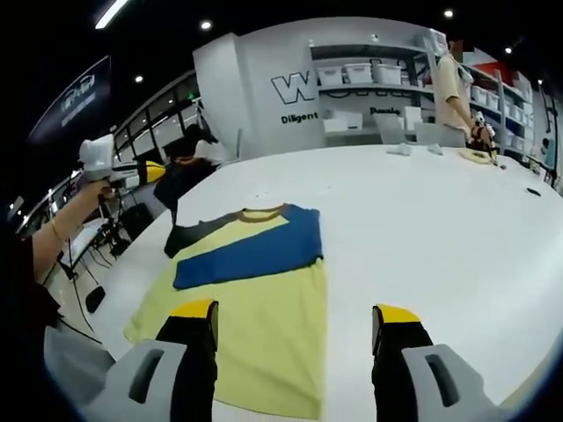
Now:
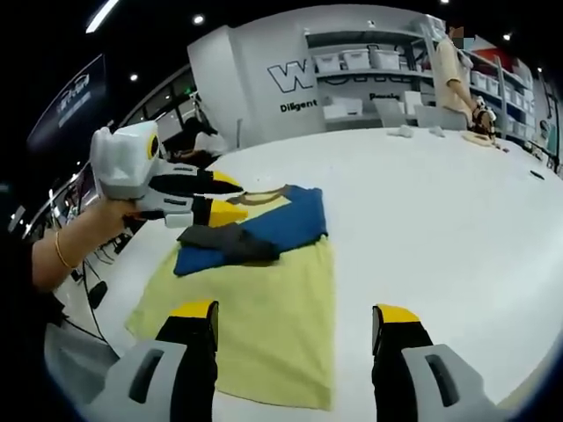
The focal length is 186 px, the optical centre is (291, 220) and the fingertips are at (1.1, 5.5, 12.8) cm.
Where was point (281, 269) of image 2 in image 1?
[276, 289]
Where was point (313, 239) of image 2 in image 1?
[309, 262]
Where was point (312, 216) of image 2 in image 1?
[309, 238]
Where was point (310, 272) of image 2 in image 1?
[305, 294]
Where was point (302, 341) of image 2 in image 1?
[295, 357]
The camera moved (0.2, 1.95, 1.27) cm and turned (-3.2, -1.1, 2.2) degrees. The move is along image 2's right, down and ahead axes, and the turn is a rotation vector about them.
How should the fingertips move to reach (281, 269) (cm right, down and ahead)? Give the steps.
In image 1: (276, 289)
Lens distortion: small
With the camera's turn undone = (276, 289) rotated by (3.2, 1.1, -2.2) degrees = (282, 278)
Parallax in y = 278 - 269 = 9 px, too small to triangulate
Depth by eye ≈ 26.1 cm
Right of the camera ≈ -1.5 cm
Down from the camera ≈ 7.1 cm
From the fingertips = (right, down, depth) - fingertips = (-1.5, 7.1, 26.1) - (1.1, 5.5, 12.8) = (-2.6, 1.6, 13.3) cm
Between the fingers? no
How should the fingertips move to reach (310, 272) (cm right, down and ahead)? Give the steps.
In image 1: (305, 294)
Lens distortion: too large to triangulate
Depth by eye ≈ 24.3 cm
Right of the camera ≈ 2.6 cm
Down from the camera ≈ 7.1 cm
From the fingertips = (right, down, depth) - fingertips = (2.6, 7.1, 24.3) - (1.1, 5.5, 12.8) = (1.5, 1.6, 11.5) cm
Between the fingers? no
